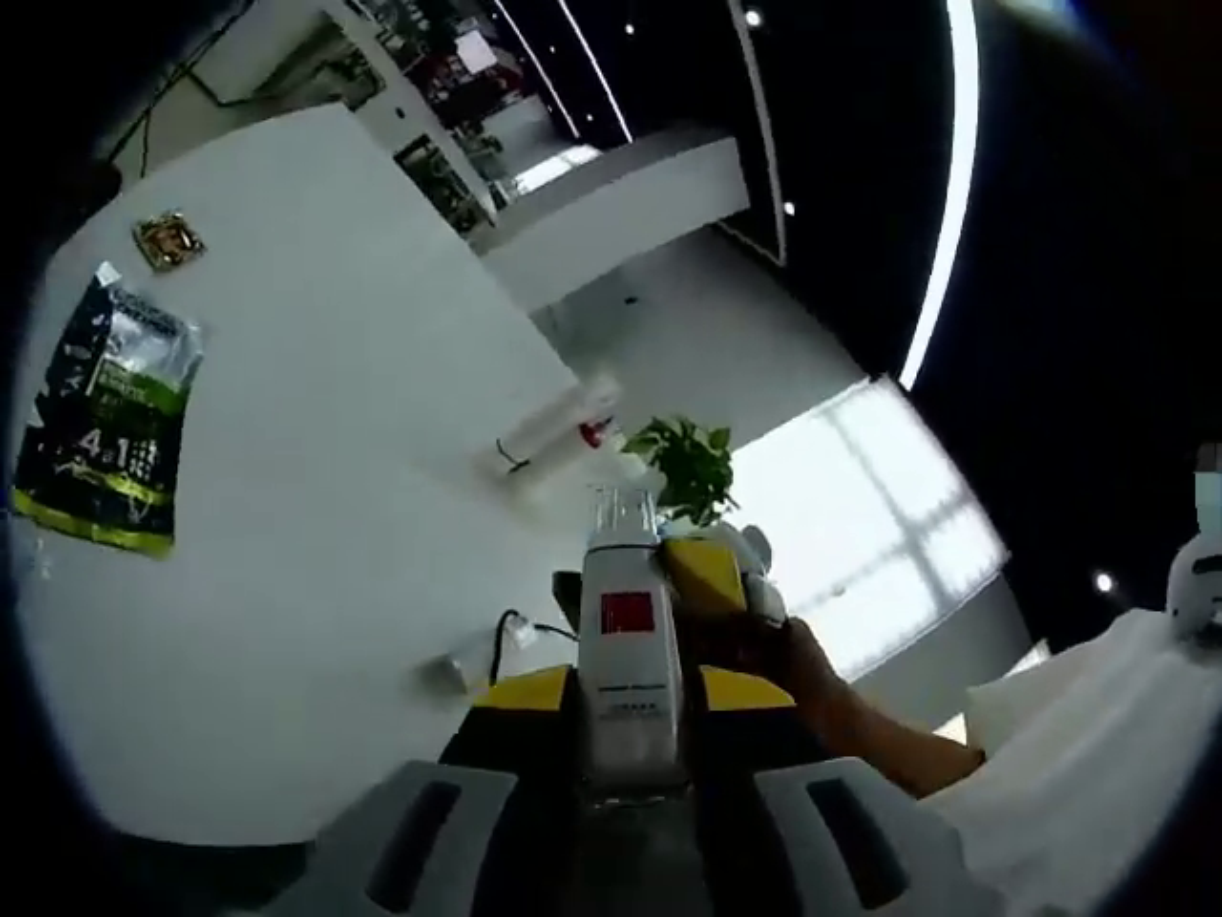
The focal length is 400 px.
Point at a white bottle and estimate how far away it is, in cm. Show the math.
Position in the image: (631, 650)
Edges: (579, 642), (677, 637)
Size in the image = √((677 - 579)² + (642 - 637)²) = 98 px
True size ≈ 2.7 cm
Depth = focal length · true size / size in the image = 400 · 2.7 / 98 = 11.0 cm
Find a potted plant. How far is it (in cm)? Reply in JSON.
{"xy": [684, 461], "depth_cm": 124.7}
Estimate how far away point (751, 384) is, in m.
2.942
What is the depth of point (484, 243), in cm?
247.7
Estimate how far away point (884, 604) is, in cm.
217.4
